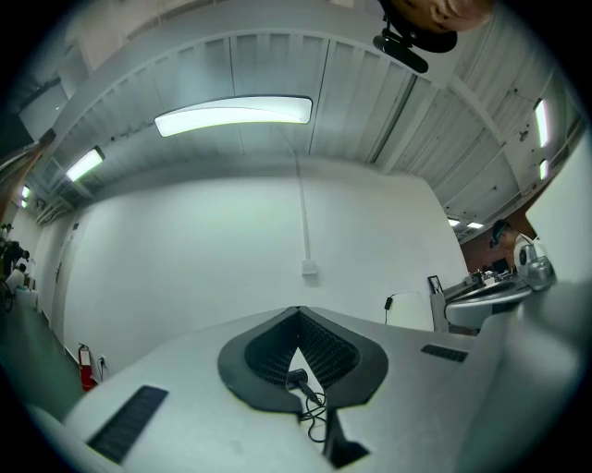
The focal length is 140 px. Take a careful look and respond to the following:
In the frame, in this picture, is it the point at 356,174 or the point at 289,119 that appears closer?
the point at 289,119

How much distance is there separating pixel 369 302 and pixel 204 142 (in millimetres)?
2011

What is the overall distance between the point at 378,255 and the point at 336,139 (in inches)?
47.37

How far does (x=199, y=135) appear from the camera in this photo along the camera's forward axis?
103.9cm

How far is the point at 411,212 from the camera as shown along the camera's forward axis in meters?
1.194

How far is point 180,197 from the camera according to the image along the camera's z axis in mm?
1020

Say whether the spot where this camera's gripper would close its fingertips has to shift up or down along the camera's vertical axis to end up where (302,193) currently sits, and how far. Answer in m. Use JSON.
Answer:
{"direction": "up", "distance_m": 0.409}

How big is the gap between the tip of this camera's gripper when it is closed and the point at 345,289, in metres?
0.812

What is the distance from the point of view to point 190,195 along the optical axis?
3.400ft

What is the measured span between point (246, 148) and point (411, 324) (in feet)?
6.174

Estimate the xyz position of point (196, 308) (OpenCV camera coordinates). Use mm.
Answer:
(-596, 430, 673)

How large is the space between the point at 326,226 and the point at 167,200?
1.433m

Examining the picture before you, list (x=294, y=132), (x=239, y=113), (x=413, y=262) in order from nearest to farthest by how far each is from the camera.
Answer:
(x=239, y=113), (x=413, y=262), (x=294, y=132)

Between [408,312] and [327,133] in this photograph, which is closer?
[408,312]

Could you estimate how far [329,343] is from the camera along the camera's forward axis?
0.073 meters

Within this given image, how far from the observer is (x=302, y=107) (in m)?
0.726

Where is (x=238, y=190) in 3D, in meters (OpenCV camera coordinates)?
(-0.490, -0.382, 1.091)

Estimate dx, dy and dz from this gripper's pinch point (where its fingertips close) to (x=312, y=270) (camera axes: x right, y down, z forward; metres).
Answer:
(0.084, 0.149, 0.698)

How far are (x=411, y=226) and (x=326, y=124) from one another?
1.262 meters

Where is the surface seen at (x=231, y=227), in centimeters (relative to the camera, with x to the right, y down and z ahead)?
(-45.9, -6.0, 93.4)

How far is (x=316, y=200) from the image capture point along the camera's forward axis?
110.6cm

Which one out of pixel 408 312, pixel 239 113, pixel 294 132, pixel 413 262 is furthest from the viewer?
pixel 294 132

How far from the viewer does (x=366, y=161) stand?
1.485m

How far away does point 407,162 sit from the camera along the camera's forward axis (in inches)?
57.30

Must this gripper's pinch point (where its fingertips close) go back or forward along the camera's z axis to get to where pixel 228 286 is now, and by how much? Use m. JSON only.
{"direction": "forward", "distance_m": 0.648}

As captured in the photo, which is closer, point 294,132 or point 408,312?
point 408,312

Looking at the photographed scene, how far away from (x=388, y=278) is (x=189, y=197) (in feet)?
5.647
